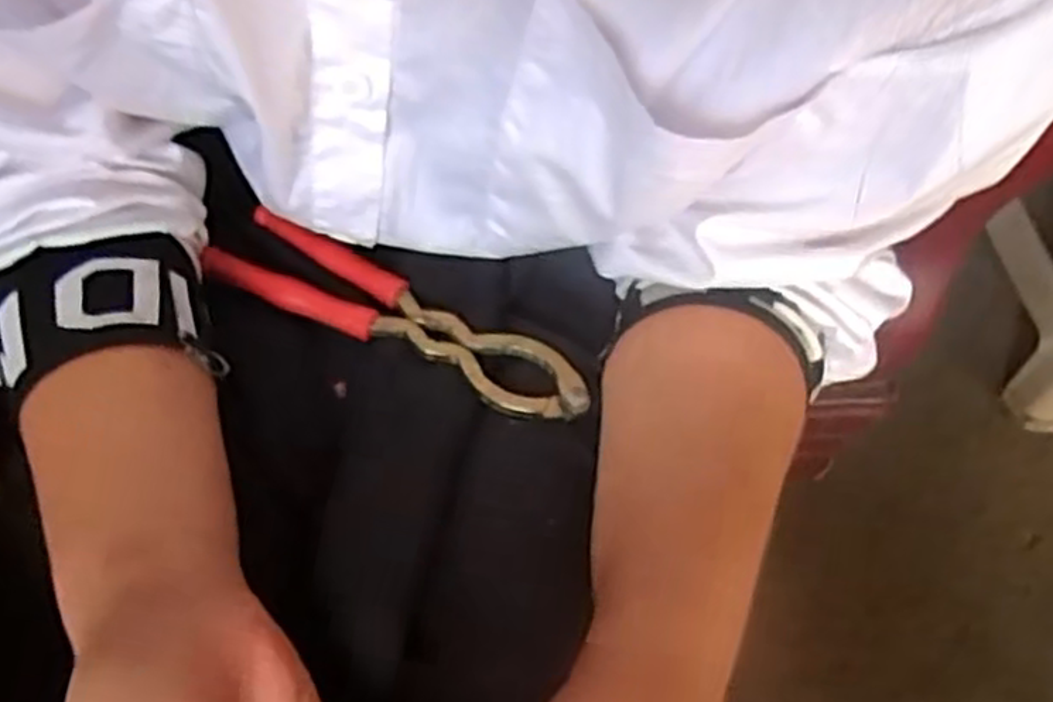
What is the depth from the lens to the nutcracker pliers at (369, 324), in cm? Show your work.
Opposite edges: (212, 246), (581, 416)
Actual size across the line of sight ≈ 16.4 cm
Size in the image = √((581 − 212)² + (416 − 246)²) = 406 px
Focal length ≈ 930 px
Depth = focal length × actual size ÷ size in the image = 930 × 16.4 ÷ 406 = 37.6 cm
